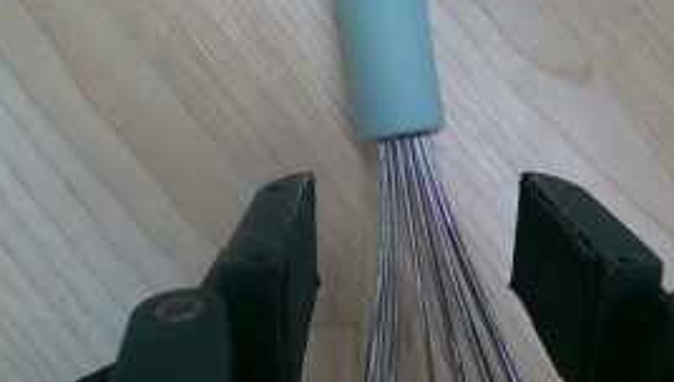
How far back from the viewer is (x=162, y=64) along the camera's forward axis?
0.152m

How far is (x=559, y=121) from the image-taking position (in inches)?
5.94

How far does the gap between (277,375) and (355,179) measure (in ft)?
0.274

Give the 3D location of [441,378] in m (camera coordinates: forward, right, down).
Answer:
(0.159, 0.031, 0.056)

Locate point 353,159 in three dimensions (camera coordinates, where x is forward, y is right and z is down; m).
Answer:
(0.153, 0.005, -0.009)

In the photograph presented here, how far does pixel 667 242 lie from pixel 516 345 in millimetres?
54

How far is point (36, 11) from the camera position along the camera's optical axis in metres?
0.152

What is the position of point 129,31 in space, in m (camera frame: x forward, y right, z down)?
(0.152, -0.055, -0.043)

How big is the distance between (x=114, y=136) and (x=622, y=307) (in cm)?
13.3

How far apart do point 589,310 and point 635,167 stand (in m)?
0.096

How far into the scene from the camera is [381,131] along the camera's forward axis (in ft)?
0.429

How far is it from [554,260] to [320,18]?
0.312 ft

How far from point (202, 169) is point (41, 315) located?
6.1 cm

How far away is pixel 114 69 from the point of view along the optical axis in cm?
15.3

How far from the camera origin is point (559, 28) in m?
0.149

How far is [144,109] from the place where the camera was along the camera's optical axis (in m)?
0.154

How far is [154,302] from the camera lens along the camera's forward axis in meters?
0.073

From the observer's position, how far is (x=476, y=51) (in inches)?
5.90
